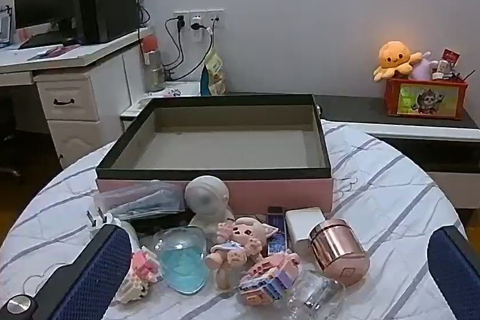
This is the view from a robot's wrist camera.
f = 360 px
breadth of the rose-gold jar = 1.6 inches
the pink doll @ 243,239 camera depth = 12.8 inches
